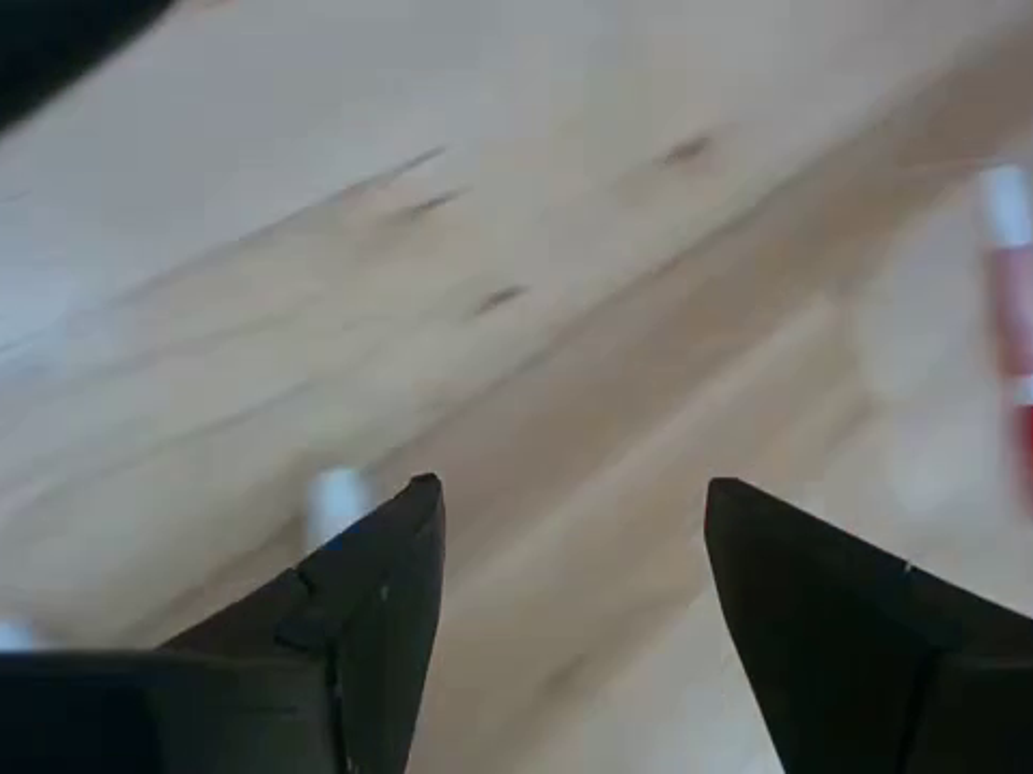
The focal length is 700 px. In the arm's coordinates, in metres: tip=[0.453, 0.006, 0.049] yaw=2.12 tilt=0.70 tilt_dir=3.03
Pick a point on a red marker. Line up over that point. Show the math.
Red marker: pixel (1027, 368)
Where the gripper would land: (456, 518)
Offset right in the image: about 0.223 m
Offset up in the image: about 0.056 m
Image right, in the arm's axes = (cos(yaw), sin(yaw)) = (cos(2.12), sin(2.12)) = (-0.522, 0.853)
Image up, in the arm's axes = (-sin(yaw), cos(yaw)) = (-0.853, -0.522)
Move = offset right * image right + offset up * image up = 0.223 * (-0.522, 0.853) + 0.056 * (-0.853, -0.522) = (-0.164, 0.161) m
New position = tip + move = (0.453, 0.006) + (-0.164, 0.161) = (0.289, 0.167) m
Length of the move = sqrt((-0.164)^2 + 0.161^2) = 0.230 m
Already lined up (within 0.02 m)? 0.230 >= 0.02, so no
